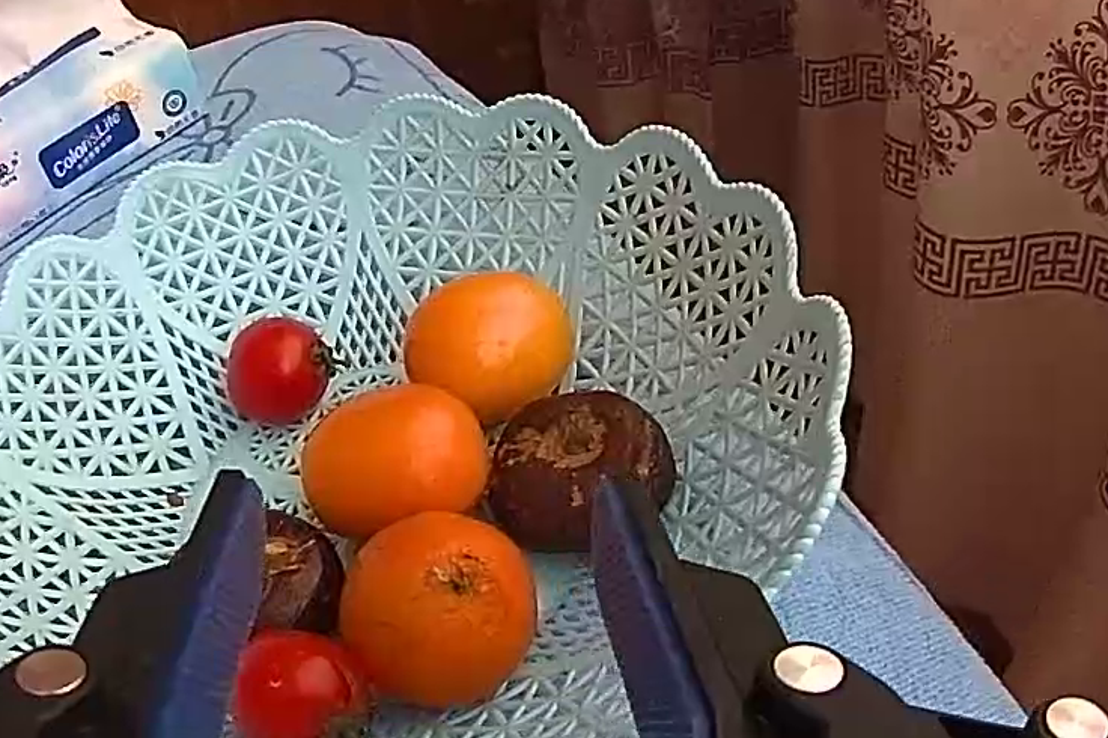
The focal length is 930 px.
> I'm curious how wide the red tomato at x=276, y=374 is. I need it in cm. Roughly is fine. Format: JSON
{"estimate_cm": 3}
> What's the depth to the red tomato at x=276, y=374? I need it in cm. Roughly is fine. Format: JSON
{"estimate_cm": 24}
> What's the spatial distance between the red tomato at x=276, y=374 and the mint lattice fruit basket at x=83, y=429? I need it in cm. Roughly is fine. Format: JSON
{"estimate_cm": 6}
